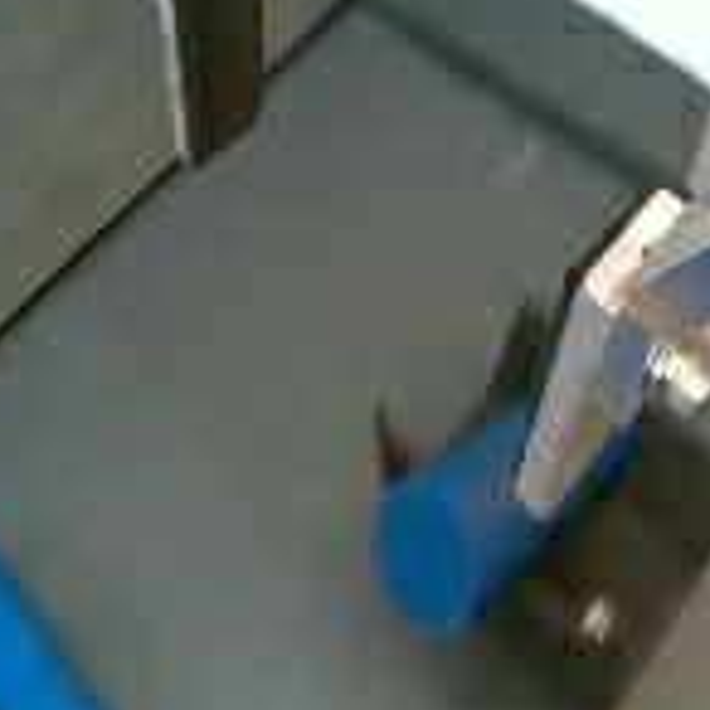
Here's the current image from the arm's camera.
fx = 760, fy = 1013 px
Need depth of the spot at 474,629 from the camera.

About 34.8 cm

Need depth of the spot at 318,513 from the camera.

About 38.6 cm

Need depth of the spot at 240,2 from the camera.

About 13.6 cm

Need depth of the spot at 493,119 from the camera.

About 50.5 cm

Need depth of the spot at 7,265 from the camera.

About 46.6 cm

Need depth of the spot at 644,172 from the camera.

About 45.8 cm

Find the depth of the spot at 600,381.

About 11.1 cm

